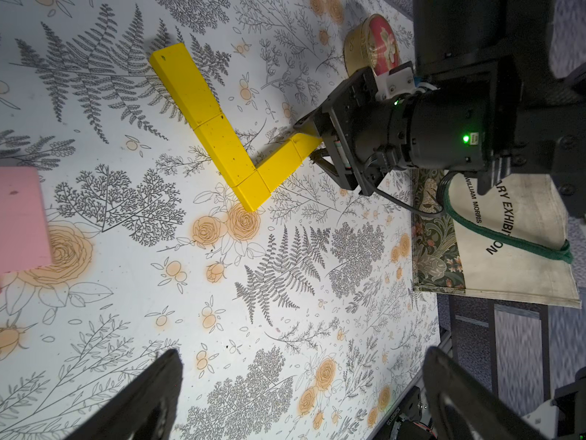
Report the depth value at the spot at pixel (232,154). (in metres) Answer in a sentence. The spot at pixel (232,154) lies at roughly 0.242 m from the camera.
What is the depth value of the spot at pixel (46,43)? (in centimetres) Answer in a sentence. Relative to the camera, the spot at pixel (46,43) sits at a depth of 17.2 cm.
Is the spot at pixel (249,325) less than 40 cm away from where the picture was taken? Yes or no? yes
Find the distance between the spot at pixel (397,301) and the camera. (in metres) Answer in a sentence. In this image, the depth of the spot at pixel (397,301) is roughly 0.477 m.
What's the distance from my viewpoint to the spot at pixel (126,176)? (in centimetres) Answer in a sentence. Along the camera's viewing axis, the spot at pixel (126,176) is 20.0 cm out.
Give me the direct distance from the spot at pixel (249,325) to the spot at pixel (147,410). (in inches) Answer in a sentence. The real-world distance between the spot at pixel (249,325) and the spot at pixel (147,410) is approximately 7.8 in.
